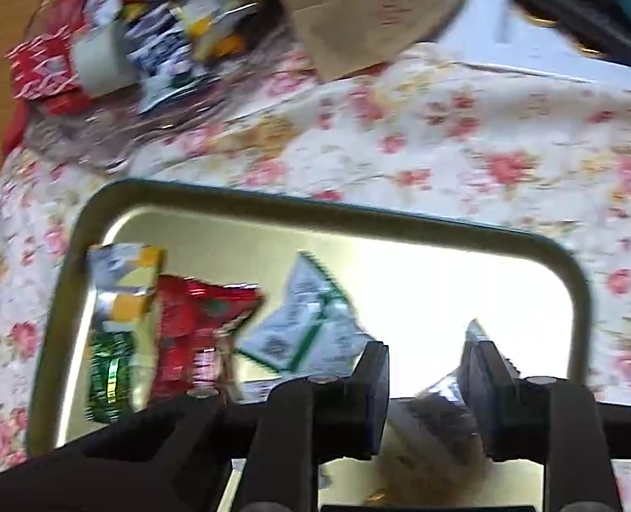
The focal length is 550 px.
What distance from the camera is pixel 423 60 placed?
33.0 centimetres

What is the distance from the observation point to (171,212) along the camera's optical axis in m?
0.350

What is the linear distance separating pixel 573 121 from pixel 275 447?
0.293m

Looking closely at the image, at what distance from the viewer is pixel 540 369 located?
27.3 cm

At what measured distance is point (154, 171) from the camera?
1.128ft

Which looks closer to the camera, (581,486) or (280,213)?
(581,486)

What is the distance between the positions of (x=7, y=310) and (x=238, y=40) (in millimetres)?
250

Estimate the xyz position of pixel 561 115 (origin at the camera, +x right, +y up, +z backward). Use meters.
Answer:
(0.145, 0.085, -0.298)

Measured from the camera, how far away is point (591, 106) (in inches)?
11.33

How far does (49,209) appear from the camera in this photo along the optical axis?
0.365 metres

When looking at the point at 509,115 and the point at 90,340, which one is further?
the point at 90,340

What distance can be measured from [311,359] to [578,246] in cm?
16.2

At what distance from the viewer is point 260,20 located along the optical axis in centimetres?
34.8

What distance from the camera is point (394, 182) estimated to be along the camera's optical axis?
32.5cm

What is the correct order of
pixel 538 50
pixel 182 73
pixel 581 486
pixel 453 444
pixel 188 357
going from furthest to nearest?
pixel 182 73
pixel 538 50
pixel 188 357
pixel 453 444
pixel 581 486

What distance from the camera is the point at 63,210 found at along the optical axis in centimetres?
36.3

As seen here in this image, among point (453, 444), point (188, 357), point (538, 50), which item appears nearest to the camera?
point (453, 444)

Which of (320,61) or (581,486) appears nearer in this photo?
(581,486)

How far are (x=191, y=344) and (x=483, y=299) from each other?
16.0 centimetres

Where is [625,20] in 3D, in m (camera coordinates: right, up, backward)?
(0.191, 0.151, -0.285)

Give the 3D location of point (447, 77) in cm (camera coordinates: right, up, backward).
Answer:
(7.7, 10.8, -31.3)

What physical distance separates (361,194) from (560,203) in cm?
11.9

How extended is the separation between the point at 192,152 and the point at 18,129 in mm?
190
